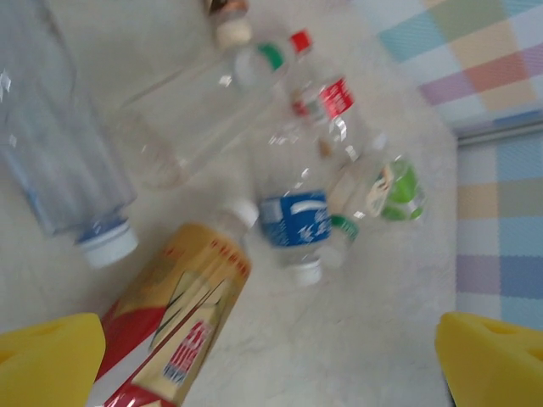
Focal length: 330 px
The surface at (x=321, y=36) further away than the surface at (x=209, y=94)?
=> yes
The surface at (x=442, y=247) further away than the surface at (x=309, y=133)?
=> yes
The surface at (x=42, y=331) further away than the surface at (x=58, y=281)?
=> no
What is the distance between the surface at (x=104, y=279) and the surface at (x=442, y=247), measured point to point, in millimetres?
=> 671 millimeters
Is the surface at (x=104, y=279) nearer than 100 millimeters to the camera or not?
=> no
